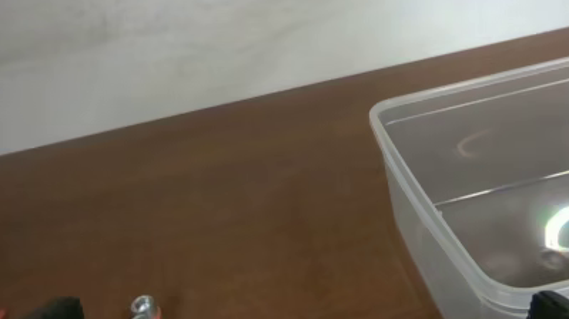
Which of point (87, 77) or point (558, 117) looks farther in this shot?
point (87, 77)

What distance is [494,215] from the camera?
348mm

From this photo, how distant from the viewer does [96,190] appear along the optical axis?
50.3cm

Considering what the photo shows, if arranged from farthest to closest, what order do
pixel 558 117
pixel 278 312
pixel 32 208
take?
pixel 32 208 → pixel 558 117 → pixel 278 312

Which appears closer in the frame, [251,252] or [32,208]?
[251,252]

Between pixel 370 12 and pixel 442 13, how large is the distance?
3.97 inches

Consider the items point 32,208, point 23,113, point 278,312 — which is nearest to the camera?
point 278,312

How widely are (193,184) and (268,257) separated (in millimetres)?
147

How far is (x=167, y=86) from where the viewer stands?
23.96 inches

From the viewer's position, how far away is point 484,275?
194 mm

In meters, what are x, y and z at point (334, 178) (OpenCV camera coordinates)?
(0.047, 0.018, 0.433)

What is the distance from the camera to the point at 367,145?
1.544 ft

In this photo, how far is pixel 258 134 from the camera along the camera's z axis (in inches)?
21.18

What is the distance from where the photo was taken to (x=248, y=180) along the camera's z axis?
0.460m

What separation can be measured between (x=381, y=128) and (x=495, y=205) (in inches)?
5.31

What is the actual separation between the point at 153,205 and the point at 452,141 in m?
0.284

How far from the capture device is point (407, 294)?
304 millimetres

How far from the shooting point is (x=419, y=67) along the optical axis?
1.999ft

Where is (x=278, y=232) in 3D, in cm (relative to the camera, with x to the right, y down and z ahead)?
(-0.4, 6.0, 38.3)

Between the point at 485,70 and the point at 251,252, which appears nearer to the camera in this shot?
the point at 251,252

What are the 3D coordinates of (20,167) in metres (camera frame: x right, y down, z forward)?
(-0.325, 0.010, 0.588)

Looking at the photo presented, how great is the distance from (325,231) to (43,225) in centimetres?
28.4

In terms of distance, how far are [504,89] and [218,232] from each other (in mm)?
253
